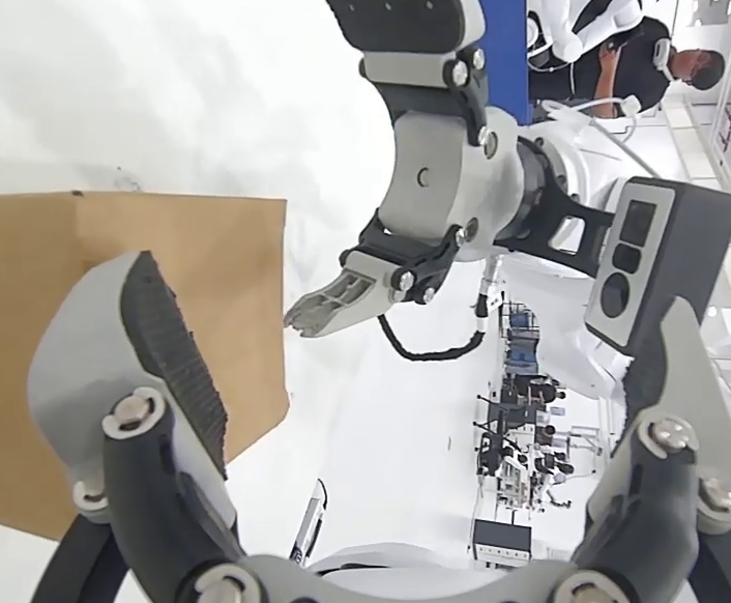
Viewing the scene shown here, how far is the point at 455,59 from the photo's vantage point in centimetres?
17.8

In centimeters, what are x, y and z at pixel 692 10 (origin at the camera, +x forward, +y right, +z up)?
(577.5, 420.5, 375.0)

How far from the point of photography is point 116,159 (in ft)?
0.684

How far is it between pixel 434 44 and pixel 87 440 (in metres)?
0.163

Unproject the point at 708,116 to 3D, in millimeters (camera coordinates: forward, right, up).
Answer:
(6317, 4759, 2562)

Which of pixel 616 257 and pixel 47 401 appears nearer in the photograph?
pixel 47 401

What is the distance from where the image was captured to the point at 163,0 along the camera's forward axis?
0.224 meters

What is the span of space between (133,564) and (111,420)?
0.072 ft

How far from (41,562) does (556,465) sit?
717.8cm

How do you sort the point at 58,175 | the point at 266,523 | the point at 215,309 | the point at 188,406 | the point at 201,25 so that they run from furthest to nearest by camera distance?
the point at 266,523 → the point at 201,25 → the point at 58,175 → the point at 215,309 → the point at 188,406

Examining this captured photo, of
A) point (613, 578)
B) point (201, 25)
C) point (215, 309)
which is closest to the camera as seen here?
point (613, 578)

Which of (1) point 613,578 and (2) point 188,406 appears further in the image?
(2) point 188,406

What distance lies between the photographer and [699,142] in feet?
20.694

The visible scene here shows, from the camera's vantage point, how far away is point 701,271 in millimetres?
169

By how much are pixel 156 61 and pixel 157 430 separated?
0.676 ft

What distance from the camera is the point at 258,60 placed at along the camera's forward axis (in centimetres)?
29.8

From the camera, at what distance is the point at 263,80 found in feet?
1.004

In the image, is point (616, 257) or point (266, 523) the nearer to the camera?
point (616, 257)

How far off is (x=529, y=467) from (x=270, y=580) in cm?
700.5

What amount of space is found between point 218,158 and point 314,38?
0.154 metres

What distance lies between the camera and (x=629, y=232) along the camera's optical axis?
0.185 m

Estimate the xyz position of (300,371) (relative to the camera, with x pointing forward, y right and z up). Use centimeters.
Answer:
(37.7, -4.8, -5.2)

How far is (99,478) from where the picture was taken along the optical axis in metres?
0.081
